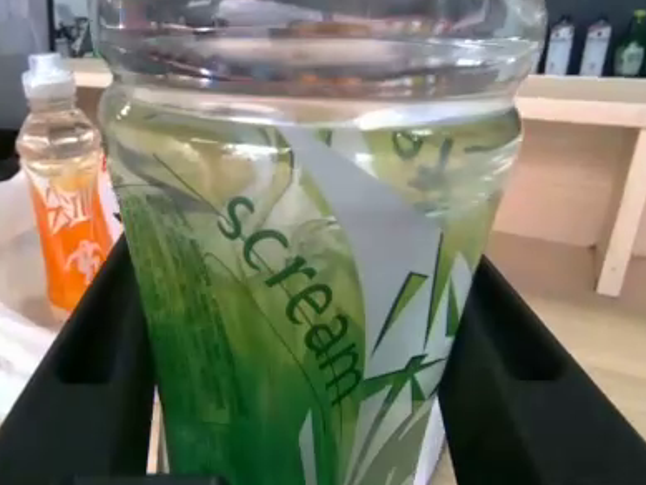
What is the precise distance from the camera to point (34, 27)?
0.709 meters

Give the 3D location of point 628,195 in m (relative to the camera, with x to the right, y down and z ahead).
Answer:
(0.270, -0.042, 0.524)

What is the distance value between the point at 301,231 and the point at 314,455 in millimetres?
41

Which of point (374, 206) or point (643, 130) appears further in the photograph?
point (643, 130)

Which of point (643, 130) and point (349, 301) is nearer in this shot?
point (349, 301)

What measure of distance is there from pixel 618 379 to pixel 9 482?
47.3 cm

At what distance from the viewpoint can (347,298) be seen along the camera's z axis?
0.079 meters

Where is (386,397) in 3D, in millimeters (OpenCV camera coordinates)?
(10, 25, 91)

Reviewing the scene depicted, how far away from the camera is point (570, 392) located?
0.084 metres

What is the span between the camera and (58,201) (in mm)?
429

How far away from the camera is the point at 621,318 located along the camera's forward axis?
0.524 metres

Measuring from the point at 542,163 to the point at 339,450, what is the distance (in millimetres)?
608

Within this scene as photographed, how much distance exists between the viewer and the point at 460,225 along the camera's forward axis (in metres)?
0.082

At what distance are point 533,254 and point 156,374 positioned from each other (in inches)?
23.46

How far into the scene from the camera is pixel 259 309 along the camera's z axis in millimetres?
79

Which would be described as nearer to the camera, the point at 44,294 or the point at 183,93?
the point at 183,93

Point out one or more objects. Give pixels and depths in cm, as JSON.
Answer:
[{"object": "green-label bottle", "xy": [319, 258], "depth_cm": 7.5}]

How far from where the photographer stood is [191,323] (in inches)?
3.25
